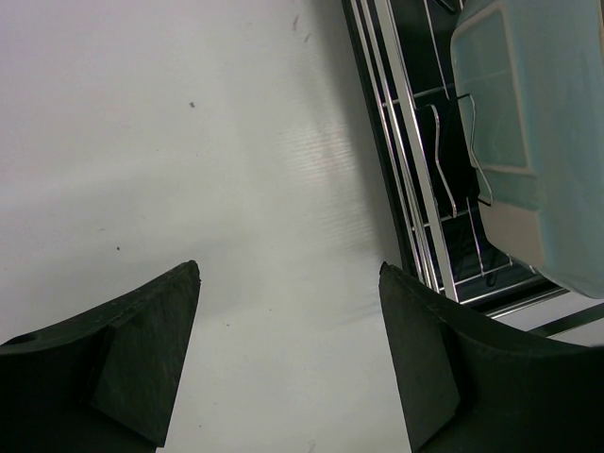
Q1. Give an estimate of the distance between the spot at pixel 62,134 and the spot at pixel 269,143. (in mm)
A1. ~181 mm.

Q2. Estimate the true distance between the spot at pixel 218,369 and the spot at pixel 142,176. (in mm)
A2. ~203 mm.

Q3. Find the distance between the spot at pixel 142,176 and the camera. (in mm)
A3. ~335 mm.

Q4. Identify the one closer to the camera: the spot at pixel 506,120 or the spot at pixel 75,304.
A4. The spot at pixel 506,120.

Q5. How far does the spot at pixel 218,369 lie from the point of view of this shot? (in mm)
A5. ~371 mm.

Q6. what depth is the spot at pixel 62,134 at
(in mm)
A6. ~321 mm.

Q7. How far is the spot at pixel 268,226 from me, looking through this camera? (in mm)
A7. ~358 mm.

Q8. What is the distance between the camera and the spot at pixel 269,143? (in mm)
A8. ~347 mm.

